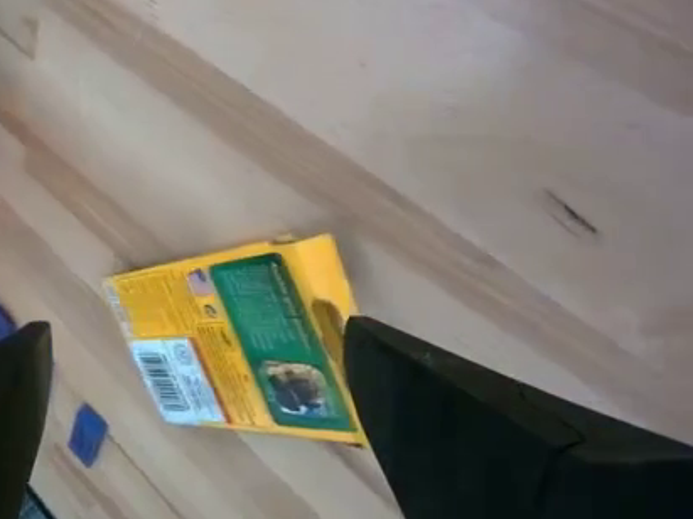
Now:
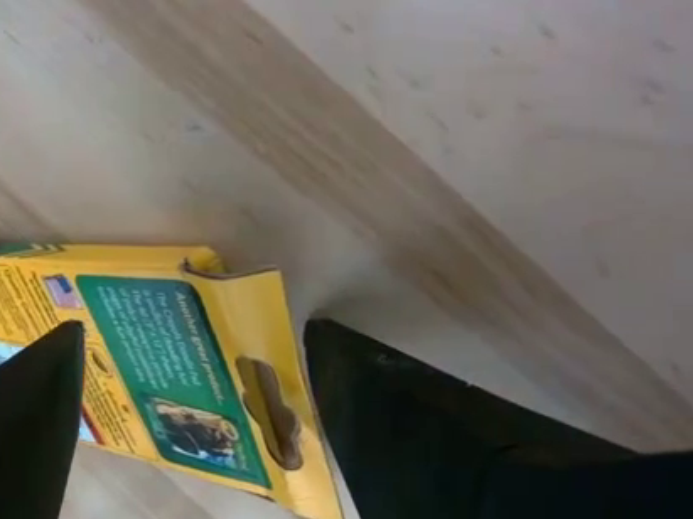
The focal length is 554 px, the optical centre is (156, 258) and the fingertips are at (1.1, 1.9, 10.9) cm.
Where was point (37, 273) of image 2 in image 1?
[184, 272]
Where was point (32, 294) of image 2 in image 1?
[180, 289]
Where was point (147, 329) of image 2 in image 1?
[255, 299]
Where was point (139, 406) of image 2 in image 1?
[255, 373]
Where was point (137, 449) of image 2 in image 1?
[256, 419]
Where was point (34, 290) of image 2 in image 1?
[182, 286]
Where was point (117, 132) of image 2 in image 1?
[209, 181]
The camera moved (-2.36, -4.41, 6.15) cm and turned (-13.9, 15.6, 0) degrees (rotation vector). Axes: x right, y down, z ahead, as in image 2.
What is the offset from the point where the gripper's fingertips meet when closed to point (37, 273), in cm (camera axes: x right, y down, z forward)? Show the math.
In image 1: (184, 272)
Lens distortion: small
With the camera's turn undone = (184, 272) rotated by (13.9, -15.6, 0) degrees = (29, 133)
Disparity in y = 133 - 273 = -140 px
Pixels from centre = 133 - 258 = -125 px
Depth = (focal length × move down - pixels from centre × move ahead) / disparity = (554 × (-4.41) - (-125) × 6.15) / (-140) = (-2443.14 - (-768.75)) / (-140) = -1674.39 / (-140) = 12.0 cm
Right of the camera = (x - centre x) × depth / focal length = (37 - 156) × 12.0 / 554 = -2.6 cm
Down from the camera = (y - centre y) × depth / focal length = (273 - 258) × 12.0 / 554 = 0.3 cm
Offset = (right, down, depth) - fingertips = (-2.6, 0.3, 12.0) - (1.1, 1.9, 10.9) = (-3.7, -1.6, 1.1) cm
If I closed now, would that point be between the fingertips? maybe
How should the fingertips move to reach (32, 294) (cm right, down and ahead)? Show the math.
In image 1: (180, 289)
Lens distortion: small
With the camera's turn undone = (180, 289) rotated by (13.9, -15.6, 0) degrees = (25, 152)
Disparity in y = 152 - 294 = -142 px
Pixels from centre = 152 - 258 = -106 px
Depth = (focal length × move down - pixels from centre × move ahead) / disparity = (554 × (-4.41) - (-106) × 6.15) / (-142) = (-2443.14 - (-651.9)) / (-142) = -1791.24 / (-142) = 12.6 cm
Right of the camera = (x - centre x) × depth / focal length = (32 - 156) × 12.6 / 554 = -2.8 cm
Down from the camera = (y - centre y) × depth / focal length = (294 - 258) × 12.6 / 554 = 0.8 cm
Offset = (right, down, depth) - fingertips = (-2.8, 0.8, 12.6) - (1.1, 1.9, 10.9) = (-3.9, -1.1, 1.7) cm
If I closed now, would that point be between the fingertips? no
